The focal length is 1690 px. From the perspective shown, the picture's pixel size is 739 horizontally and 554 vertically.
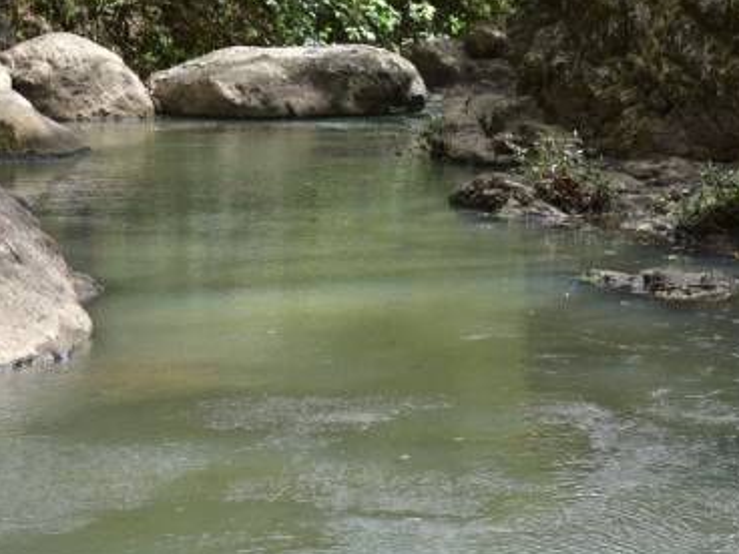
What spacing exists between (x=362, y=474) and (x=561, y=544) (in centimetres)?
85

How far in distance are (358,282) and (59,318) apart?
6.70 feet

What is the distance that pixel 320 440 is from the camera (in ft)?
19.6

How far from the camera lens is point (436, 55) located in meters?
23.7

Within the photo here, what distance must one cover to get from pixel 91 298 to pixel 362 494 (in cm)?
331

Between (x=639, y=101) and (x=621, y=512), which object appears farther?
(x=639, y=101)

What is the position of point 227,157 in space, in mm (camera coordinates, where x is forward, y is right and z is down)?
(15004, -1264, -1067)

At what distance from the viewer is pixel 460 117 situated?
15.5 m

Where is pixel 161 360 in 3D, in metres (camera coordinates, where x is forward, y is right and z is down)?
(7.12, -0.88, 0.35)

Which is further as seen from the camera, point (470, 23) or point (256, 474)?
point (470, 23)

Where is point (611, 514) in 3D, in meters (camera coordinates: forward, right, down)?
(5.26, 0.74, 0.73)

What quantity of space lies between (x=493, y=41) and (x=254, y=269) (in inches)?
612

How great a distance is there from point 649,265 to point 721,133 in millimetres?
3457

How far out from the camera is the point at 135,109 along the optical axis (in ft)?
61.8

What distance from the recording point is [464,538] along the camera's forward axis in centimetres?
501

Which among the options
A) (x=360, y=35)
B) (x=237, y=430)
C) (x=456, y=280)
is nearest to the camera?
(x=237, y=430)

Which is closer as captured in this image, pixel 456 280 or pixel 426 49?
pixel 456 280

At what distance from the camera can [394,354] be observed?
7.29m

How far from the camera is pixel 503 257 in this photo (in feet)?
32.3

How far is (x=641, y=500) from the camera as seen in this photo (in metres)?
5.40

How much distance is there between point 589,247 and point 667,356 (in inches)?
116

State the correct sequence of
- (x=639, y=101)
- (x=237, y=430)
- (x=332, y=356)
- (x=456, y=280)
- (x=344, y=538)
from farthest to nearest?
(x=639, y=101) → (x=456, y=280) → (x=332, y=356) → (x=237, y=430) → (x=344, y=538)

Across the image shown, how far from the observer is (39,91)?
18014 millimetres
